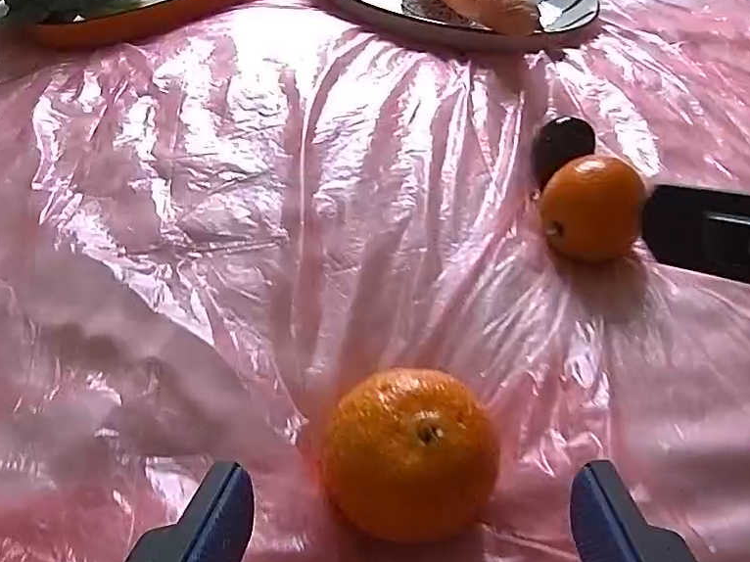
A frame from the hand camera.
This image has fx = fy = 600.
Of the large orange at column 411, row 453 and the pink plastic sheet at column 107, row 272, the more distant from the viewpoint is the pink plastic sheet.
